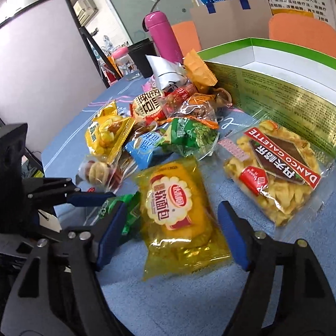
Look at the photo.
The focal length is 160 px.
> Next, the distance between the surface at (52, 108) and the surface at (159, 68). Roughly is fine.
About 0.72 metres
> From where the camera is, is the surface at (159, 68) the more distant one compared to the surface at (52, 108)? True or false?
False
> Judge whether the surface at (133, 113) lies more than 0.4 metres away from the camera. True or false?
False
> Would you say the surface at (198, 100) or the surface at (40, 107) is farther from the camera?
The surface at (40, 107)
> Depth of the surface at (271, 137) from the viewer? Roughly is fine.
About 0.12 metres
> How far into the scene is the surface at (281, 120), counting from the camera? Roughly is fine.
About 0.14 metres
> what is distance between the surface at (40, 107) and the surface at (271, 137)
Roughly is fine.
About 0.88 metres
